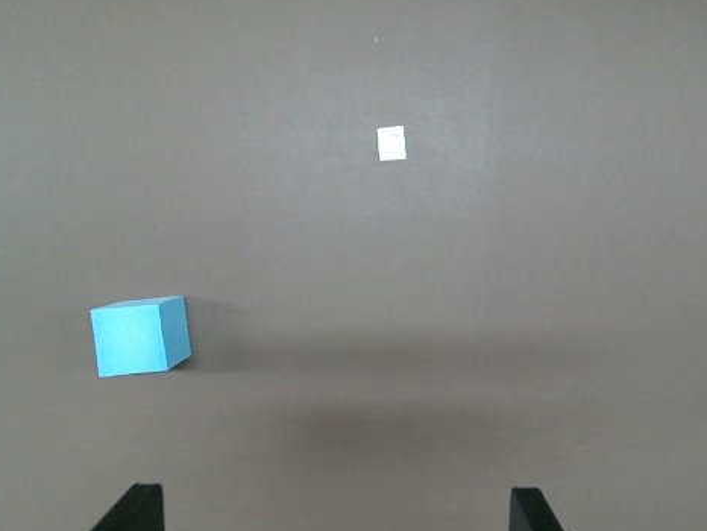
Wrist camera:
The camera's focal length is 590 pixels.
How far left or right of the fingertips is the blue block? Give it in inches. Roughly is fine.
Left by 7 inches.

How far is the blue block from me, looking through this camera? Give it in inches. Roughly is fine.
20 inches.

